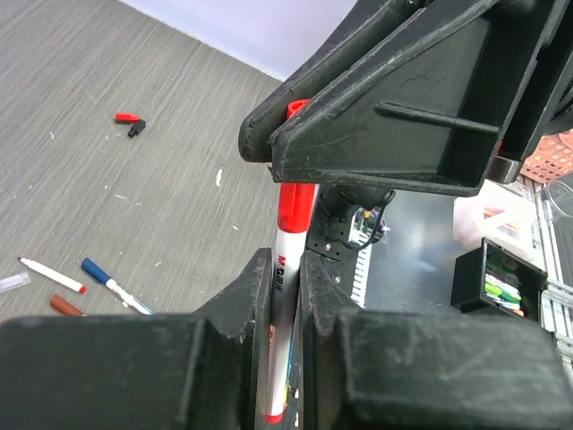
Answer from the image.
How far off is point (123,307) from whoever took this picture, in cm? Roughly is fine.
44 cm.
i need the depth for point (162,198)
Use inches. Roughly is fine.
21 in.
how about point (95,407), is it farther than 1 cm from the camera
Yes.
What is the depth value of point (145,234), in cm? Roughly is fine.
49 cm.
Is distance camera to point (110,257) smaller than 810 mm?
Yes.
